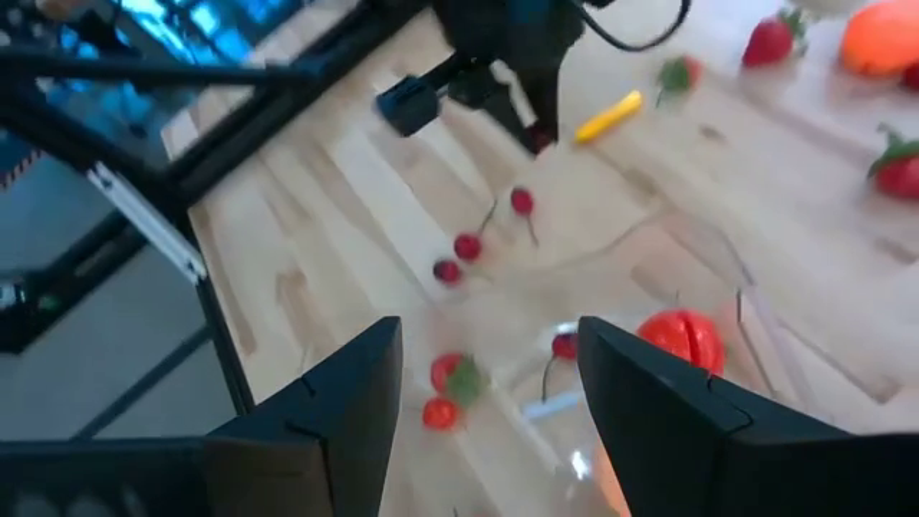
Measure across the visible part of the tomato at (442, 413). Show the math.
Real size ≈ 2.6 cm
Edge pixels: (422, 413), (458, 413)
Size in the image = 458 - 422 = 36 px
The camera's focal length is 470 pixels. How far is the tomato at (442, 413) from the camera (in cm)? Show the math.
Distance = focal length * real size / size in the image = 470 * 2.6 / 36 = 33.9 cm
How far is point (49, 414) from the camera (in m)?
1.746
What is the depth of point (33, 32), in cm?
128.0
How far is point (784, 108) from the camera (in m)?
0.357
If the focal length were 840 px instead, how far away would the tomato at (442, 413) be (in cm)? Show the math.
Distance = focal length * real size / size in the image = 840 * 2.6 / 36 = 60.7 cm
